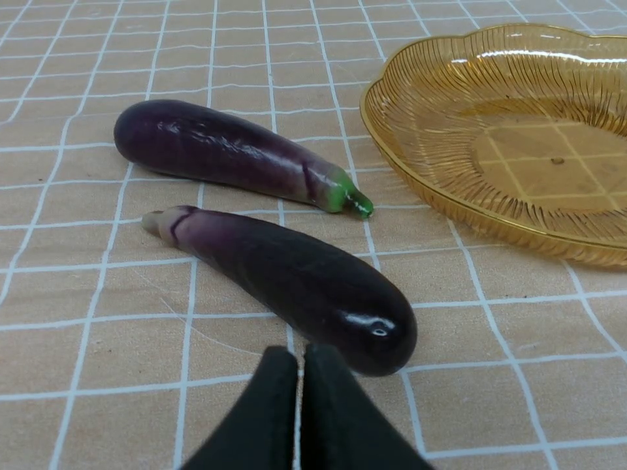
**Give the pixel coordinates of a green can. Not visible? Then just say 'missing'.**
missing

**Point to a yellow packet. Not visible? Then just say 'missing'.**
missing

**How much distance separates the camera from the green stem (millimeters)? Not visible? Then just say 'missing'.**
333 millimeters.

